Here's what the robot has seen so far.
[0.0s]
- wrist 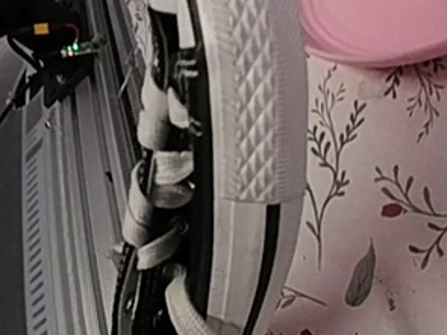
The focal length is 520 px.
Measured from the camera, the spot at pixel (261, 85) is 4.6 in away.
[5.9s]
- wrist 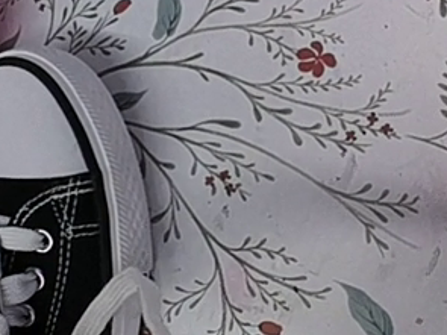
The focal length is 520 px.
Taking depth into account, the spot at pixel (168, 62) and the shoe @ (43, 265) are 3.7 in apart.
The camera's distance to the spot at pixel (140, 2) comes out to 8.5 in.
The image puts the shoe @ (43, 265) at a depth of 7.0 in.
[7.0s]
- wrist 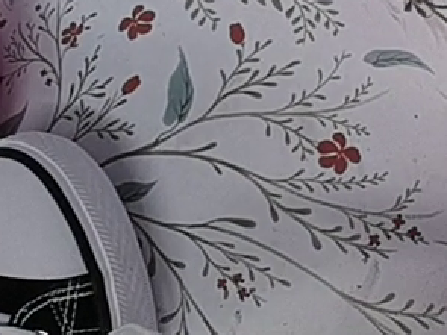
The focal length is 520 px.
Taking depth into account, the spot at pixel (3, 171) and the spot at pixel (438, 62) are 6.2 in apart.
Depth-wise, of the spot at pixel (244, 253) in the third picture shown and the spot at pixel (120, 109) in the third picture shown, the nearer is the spot at pixel (244, 253) in the third picture shown.
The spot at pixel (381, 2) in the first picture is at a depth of 11.0 in.
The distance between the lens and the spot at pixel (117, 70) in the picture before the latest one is 8.4 in.
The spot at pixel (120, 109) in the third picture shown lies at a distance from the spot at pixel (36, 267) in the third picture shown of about 3.0 in.
